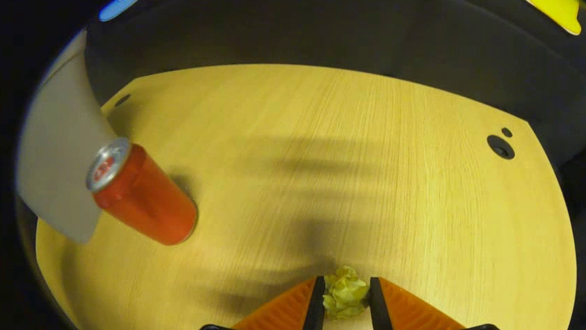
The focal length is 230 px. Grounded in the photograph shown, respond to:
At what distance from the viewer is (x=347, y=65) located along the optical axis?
0.381 metres

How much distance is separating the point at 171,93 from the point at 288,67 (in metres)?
0.282

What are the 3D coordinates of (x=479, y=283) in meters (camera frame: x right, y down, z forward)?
(0.181, 0.131, 0.129)

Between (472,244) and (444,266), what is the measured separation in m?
0.048

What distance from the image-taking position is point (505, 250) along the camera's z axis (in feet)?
0.467

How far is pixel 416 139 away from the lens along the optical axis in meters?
0.258

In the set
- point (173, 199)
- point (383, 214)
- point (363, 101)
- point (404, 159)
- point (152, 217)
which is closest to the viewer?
point (152, 217)

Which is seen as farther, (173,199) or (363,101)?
(363,101)

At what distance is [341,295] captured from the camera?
0.346ft

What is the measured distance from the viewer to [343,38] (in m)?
0.320

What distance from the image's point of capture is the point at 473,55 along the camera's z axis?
0.229 m

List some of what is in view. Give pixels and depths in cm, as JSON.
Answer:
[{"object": "table", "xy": [377, 164], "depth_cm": 23.7}, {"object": "crumpled paper", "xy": [346, 292], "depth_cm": 10.7}]

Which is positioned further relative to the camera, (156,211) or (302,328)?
(156,211)

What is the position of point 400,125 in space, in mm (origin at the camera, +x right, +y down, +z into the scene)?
(145, -66, 276)

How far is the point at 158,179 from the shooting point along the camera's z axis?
0.157 metres

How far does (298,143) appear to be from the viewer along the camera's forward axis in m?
0.271

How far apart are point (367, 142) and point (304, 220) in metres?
0.134

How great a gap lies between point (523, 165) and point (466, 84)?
20.1cm
